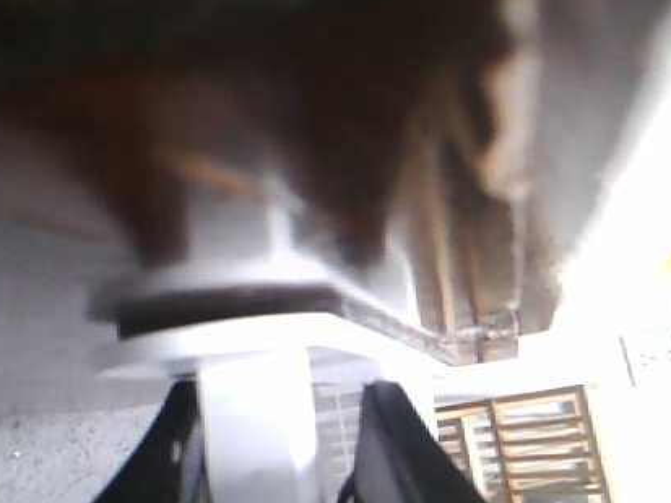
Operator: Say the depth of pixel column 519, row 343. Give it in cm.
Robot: Depth: 29.9 centimetres.
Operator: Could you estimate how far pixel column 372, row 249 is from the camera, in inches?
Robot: It's 3.9 inches away.
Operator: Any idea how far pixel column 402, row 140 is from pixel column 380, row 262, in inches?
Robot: ~1.6 inches
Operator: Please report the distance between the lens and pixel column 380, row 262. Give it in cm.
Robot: About 10.5 centimetres.
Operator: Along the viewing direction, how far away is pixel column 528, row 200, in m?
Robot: Roughly 0.092 metres.
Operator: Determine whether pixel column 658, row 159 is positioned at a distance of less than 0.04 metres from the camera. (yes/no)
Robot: no
